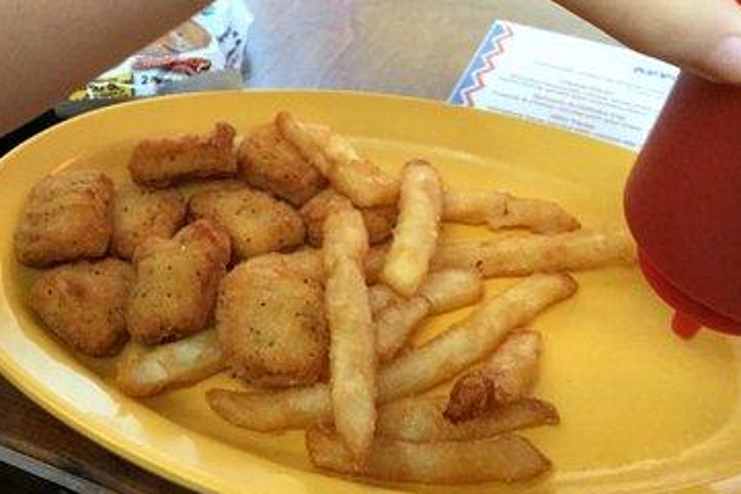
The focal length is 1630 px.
Query: Distance between the golden french fry at pixel x=409, y=363 and the breaded chicken nugget at pixel x=271, y=324 please
Measure in centimeters. A rough figure will do.
Result: 4
Query: How big is the golden french fry at pixel x=409, y=363 along its longest side, in centimeters? A rough figure will do.
Result: 9
Query: The breaded chicken nugget at pixel x=271, y=324 less wide than 5 cm? Reply YES or NO.
Result: YES
Query: Can I get the width of the golden french fry at pixel x=409, y=363, in centimeters? A rough figure will do.
Result: 1
